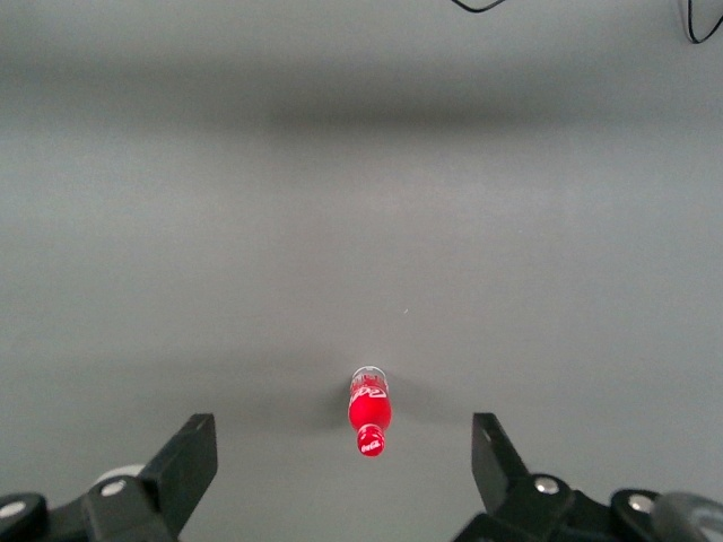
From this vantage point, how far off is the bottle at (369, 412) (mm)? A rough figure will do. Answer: The bottle at (369, 412) sits about 542 millimeters away.
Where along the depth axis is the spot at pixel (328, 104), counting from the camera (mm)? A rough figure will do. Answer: The camera is 602 millimeters from the spot at pixel (328, 104).
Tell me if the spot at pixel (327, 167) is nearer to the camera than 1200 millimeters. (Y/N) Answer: Y
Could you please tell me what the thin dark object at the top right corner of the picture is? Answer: A black cable
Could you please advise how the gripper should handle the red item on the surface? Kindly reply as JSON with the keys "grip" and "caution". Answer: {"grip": "close the fingers gently around the sides of its body", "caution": "avoid squeezing too hard or knocking it over"}
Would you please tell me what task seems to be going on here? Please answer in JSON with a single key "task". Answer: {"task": "the open gripper appears to be lining up to pick up the small red object between its fingers"}
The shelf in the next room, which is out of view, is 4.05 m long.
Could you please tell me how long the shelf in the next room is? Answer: The shelf in the next room is 4.05 m long.
